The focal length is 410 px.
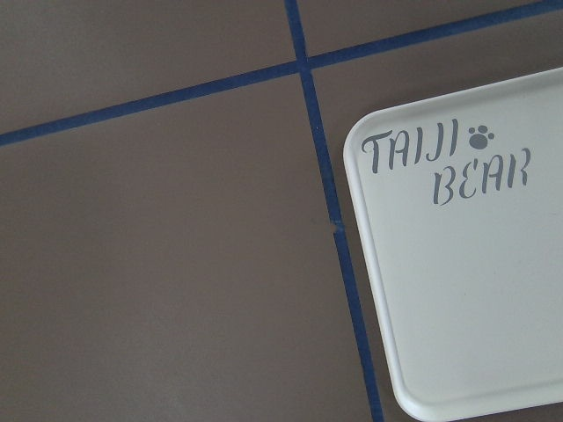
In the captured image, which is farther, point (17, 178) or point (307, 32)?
point (17, 178)

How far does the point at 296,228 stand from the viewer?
0.350m

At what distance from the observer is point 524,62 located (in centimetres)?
32.1

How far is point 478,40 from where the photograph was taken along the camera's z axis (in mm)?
322

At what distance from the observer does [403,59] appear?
0.329 m

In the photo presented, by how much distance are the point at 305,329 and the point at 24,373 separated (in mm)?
270

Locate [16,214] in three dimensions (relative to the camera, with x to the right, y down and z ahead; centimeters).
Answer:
(-24.0, 0.1, 36.9)

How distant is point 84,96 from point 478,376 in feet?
1.364

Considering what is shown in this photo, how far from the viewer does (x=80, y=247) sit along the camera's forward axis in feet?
1.203

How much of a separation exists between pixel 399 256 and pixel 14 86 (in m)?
0.364

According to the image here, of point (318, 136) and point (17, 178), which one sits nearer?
point (318, 136)

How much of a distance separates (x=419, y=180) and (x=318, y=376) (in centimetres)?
19.1

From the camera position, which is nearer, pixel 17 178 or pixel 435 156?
pixel 435 156

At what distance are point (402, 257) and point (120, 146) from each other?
10.21 inches

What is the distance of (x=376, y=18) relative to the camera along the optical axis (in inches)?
12.86

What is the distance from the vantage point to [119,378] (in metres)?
0.377

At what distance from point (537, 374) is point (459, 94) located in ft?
0.801

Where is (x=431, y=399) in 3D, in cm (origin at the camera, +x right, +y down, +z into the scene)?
(12.9, 16.1, 35.3)

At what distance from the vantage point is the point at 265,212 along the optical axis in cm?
35.1

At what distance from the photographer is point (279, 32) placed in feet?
1.096

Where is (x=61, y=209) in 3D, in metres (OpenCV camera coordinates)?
(-0.197, -0.003, 0.365)
